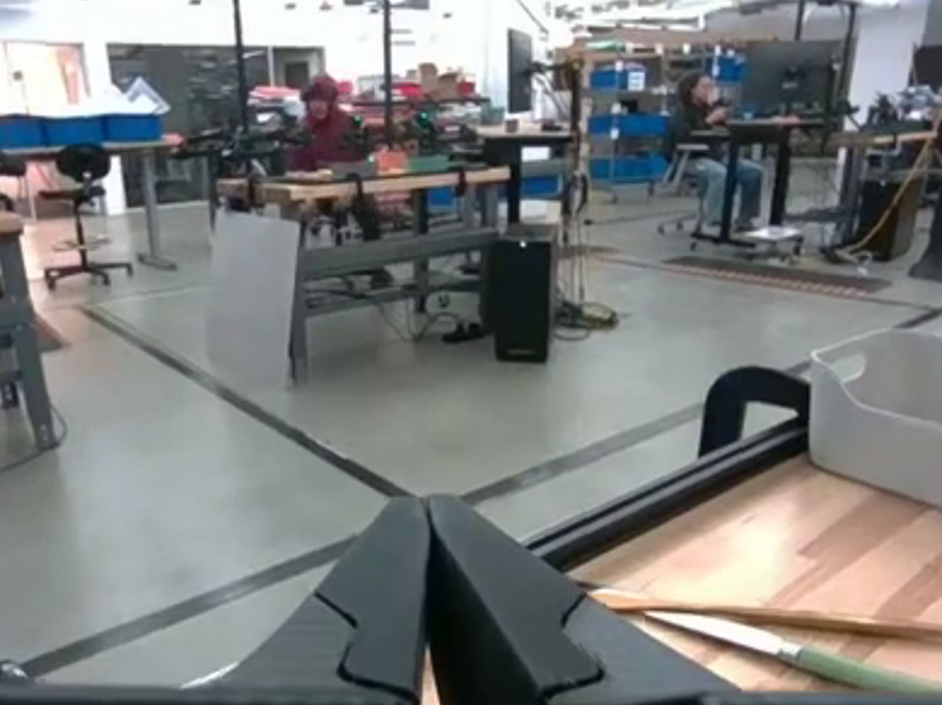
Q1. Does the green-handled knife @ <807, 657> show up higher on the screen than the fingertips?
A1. no

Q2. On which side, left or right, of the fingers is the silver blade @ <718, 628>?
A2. right

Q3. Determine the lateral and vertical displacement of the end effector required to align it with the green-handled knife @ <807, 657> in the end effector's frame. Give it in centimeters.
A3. 20.2cm right and 18.7cm down

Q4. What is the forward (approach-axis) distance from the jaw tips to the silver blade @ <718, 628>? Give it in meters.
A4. about 0.239m

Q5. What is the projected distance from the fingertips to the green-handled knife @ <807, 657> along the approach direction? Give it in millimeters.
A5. about 209mm

